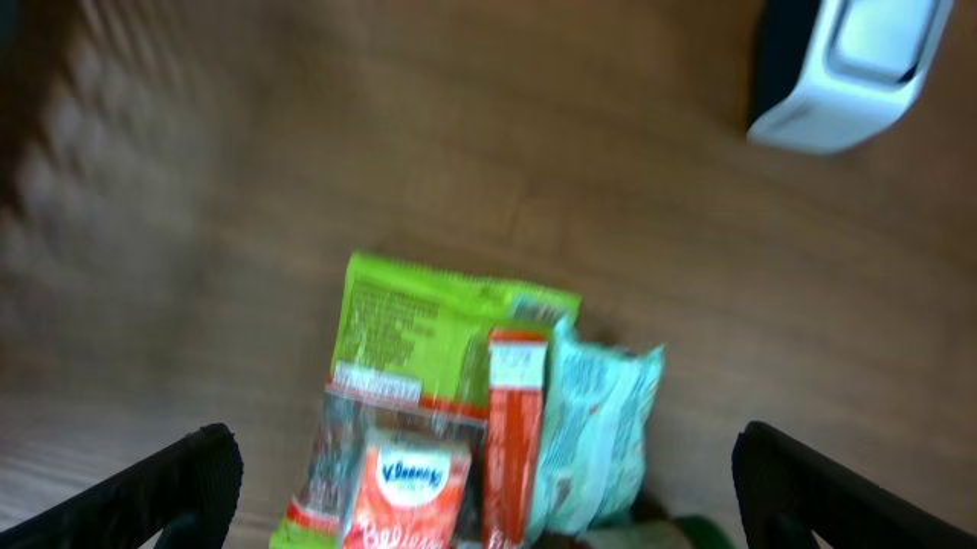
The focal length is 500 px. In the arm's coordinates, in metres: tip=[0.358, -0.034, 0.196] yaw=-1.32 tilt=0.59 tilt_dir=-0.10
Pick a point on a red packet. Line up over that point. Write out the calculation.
Red packet: at (516, 348)
Spot straight below the gripper: (411, 365)
Error right in the image ≈ 0.058 m
Error up in the image ≈ 0.010 m
Image right, in the arm's axes = (cos(yaw), sin(yaw)) = (cos(-1.32), sin(-1.32)) = (0.248, -0.969)
Image up, in the arm's axes = (-sin(yaw), cos(yaw)) = (0.969, 0.248)
Move = error right · image right + error up · image up = 0.058 · (0.248, -0.969) + 0.010 · (0.969, 0.248) = (0.024, -0.054) m
Goal = tip + move = (0.358, -0.034) + (0.024, -0.054) = (0.382, -0.088) m
Length of the move = √(0.024² + (-0.054)²) = 0.059 m
Lined up to begin with (within 0.02 m)? 0.059 ≥ 0.02, so no
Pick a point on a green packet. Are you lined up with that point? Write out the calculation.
Green packet: at (422, 313)
Spot straight below the gripper: (411, 365)
Error right in the image ≈ 0.005 m
Error up in the image ≈ 0.029 m
Image right, in the arm's axes = (cos(yaw), sin(yaw)) = (cos(-1.32), sin(-1.32)) = (0.248, -0.969)
Image up, in the arm's axes = (-sin(yaw), cos(yaw)) = (0.969, 0.248)
Move = error right · image right + error up · image up = 0.005 · (0.248, -0.969) + 0.029 · (0.969, 0.248) = (0.029, 0.002) m
Goal = tip + move = (0.358, -0.034) + (0.029, 0.002) = (0.387, -0.032) m
Length of the move = √(0.029² + 0.002²) = 0.029 m
Lined up (within 0.02 m)? 0.029 ≥ 0.02, so no
